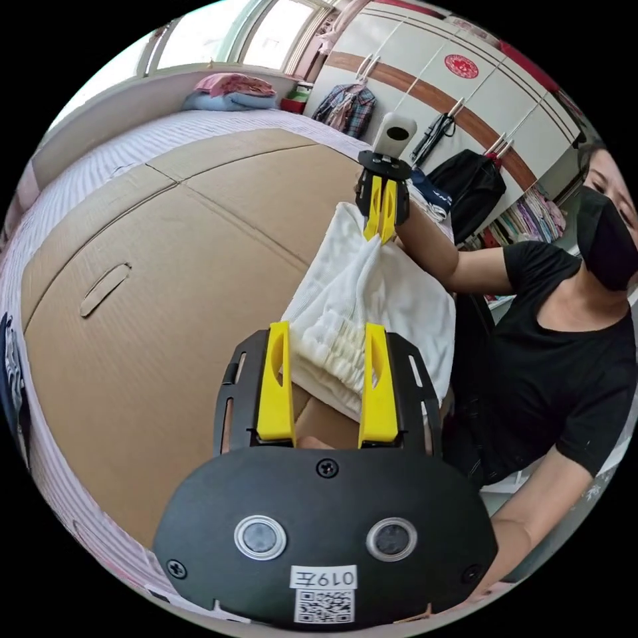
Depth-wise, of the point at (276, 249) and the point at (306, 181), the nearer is the point at (276, 249).
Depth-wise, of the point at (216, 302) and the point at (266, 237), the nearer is the point at (216, 302).
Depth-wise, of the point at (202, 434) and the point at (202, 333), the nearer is the point at (202, 434).
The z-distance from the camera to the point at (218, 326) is 275 mm.
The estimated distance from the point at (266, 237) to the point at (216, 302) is 190 mm.
